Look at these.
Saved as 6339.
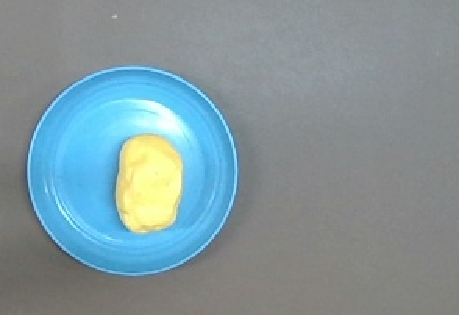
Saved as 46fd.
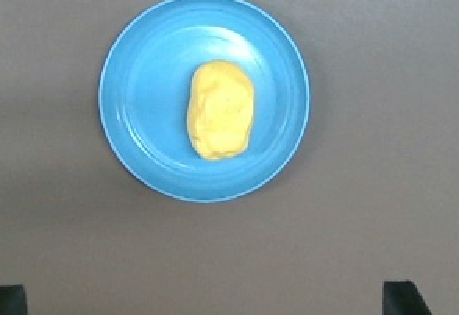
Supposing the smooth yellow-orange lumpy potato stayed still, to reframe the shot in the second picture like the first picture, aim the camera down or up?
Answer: up
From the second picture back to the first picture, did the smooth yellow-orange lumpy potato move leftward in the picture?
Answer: yes
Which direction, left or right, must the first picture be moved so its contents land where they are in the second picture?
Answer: right
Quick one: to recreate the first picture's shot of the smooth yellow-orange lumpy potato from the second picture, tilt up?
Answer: yes
